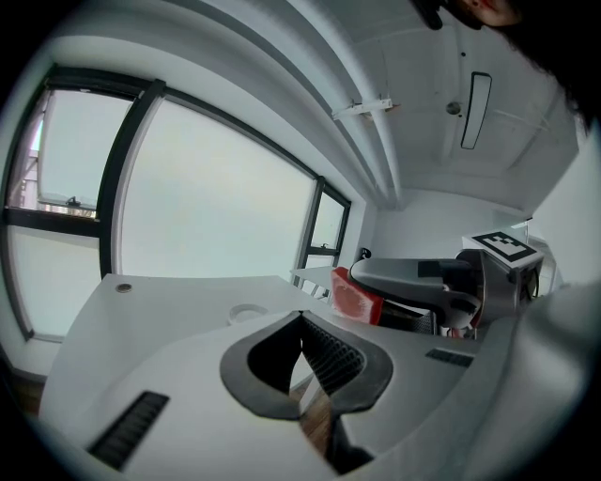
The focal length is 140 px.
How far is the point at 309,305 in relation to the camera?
583mm

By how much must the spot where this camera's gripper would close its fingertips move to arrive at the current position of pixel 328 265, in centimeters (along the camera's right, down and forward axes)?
(36.3, 28.8, 181.6)

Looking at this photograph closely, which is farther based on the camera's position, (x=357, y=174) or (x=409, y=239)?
(x=409, y=239)

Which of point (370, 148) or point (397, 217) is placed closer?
point (370, 148)

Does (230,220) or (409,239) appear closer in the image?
(230,220)

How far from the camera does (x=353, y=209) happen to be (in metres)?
1.905

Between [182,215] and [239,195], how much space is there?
385 mm

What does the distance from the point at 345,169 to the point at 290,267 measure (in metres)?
1.101

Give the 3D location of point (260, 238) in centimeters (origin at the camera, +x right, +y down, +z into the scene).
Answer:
(-32.1, -2.1, 109.3)

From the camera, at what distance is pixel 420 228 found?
77.00 inches

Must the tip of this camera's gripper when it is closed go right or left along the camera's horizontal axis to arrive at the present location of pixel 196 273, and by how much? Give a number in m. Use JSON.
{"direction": "left", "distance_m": 0.681}

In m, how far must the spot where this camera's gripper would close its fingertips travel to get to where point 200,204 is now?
0.912

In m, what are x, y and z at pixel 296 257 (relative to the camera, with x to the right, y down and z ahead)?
(-0.052, 0.174, 1.431)

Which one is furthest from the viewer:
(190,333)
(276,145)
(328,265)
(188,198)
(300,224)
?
(328,265)

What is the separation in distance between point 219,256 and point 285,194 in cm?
71.6

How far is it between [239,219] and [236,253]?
244mm

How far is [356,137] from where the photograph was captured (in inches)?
36.61

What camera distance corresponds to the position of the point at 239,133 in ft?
2.561

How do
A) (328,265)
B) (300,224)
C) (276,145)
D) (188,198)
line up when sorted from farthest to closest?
(328,265)
(300,224)
(276,145)
(188,198)

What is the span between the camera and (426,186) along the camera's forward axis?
74.15 inches

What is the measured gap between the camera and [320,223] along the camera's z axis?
5.207ft

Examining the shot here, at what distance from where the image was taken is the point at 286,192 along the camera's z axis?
1.180 m

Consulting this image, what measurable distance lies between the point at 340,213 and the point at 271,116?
142.1 cm

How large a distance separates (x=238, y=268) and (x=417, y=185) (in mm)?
2931

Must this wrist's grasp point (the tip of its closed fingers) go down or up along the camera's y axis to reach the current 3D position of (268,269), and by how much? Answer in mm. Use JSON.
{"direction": "down", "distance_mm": 195}

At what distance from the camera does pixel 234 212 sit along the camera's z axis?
89.9 cm

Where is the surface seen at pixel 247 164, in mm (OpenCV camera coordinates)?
(-374, -527, 882)
